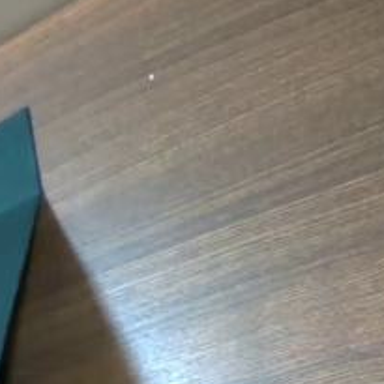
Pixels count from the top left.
point (169, 188) observed depth (inches): 17
point (38, 253) depth (inches): 18
point (0, 141) distance to camera (inches): 20
more distant of point (115, 289) / point (73, 60): point (73, 60)
nearer to lens (point (349, 300) / point (229, 13)): point (349, 300)
direct distance point (349, 300)–point (38, 253) (inches): 9
